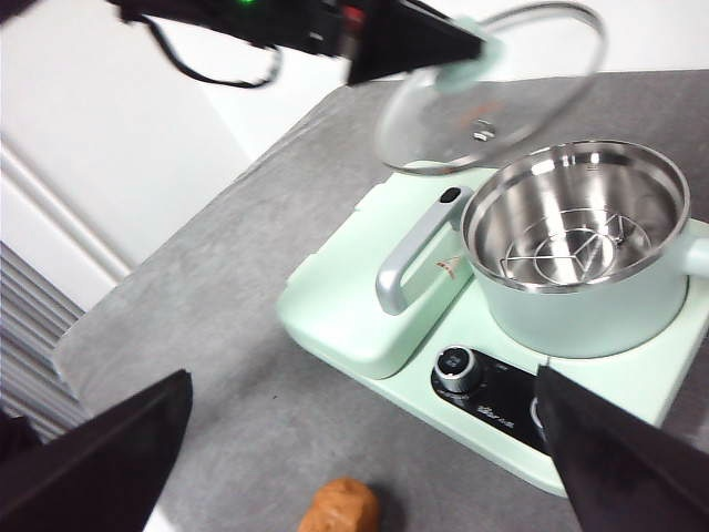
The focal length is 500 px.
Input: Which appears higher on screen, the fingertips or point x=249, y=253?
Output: point x=249, y=253
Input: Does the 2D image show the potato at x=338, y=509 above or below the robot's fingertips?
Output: below
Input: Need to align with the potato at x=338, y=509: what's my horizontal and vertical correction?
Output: left 20 mm and down 239 mm
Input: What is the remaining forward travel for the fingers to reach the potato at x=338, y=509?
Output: about 184 mm
